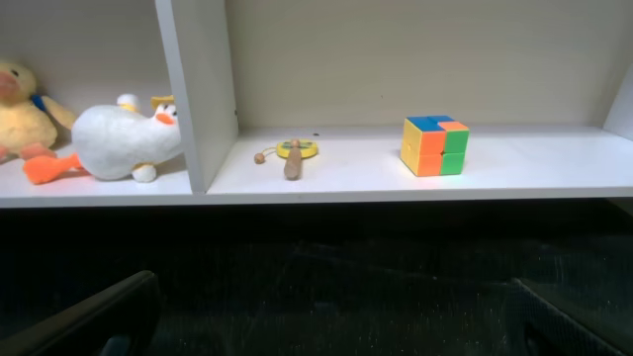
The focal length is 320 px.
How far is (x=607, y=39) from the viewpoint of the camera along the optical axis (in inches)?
17.59

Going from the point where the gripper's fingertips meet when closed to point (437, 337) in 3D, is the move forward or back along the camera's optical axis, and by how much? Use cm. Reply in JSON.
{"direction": "forward", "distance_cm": 17.5}

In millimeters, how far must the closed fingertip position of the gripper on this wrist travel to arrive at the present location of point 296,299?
230

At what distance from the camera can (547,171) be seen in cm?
35.0

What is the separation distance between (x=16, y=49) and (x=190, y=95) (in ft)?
1.00

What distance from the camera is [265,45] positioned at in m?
0.43

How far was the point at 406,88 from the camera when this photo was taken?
46.8 cm

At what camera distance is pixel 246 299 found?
0.31 m

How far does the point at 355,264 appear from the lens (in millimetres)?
351

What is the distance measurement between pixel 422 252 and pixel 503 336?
0.377ft

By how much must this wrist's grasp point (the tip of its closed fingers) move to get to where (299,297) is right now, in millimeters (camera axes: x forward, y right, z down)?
(217, -16, 78)

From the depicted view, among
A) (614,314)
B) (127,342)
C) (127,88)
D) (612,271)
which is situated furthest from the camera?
(127,88)

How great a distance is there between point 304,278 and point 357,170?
0.13m

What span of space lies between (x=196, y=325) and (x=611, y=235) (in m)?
0.48

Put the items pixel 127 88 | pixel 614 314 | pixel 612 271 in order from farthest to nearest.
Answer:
pixel 127 88
pixel 612 271
pixel 614 314

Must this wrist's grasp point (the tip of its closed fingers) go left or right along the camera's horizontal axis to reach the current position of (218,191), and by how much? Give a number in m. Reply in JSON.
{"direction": "left", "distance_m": 0.095}

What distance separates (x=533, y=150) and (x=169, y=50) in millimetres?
420

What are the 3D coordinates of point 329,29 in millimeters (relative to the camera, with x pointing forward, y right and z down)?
(426, 20, -201)

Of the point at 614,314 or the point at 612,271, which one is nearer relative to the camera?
the point at 614,314

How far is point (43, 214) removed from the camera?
451mm

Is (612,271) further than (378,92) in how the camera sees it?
No

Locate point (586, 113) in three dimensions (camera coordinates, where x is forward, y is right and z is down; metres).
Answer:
(0.496, 0.419, -0.105)

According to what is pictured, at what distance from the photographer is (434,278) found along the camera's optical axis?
1.089 feet

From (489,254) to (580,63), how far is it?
32.8 centimetres

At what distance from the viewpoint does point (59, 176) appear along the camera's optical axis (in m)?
0.35

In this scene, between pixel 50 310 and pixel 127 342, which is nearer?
pixel 127 342

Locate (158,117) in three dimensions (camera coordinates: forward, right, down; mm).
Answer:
(322, -156, -64)
